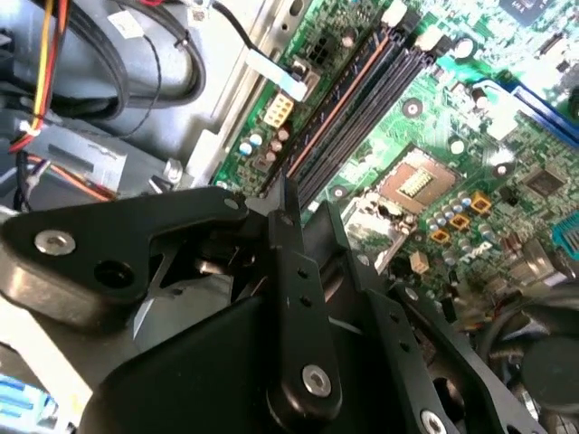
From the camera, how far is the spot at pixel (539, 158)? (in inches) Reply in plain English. The range from the camera to the spot at pixel (539, 158) is 8.8 inches.
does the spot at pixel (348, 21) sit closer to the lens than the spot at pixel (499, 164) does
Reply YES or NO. YES
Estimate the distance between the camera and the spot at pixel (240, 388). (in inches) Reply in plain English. The spot at pixel (240, 388) sits 2.4 inches from the camera.
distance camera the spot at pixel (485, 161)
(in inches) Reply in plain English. The distance between the lens and the spot at pixel (485, 161) is 9.0 inches.
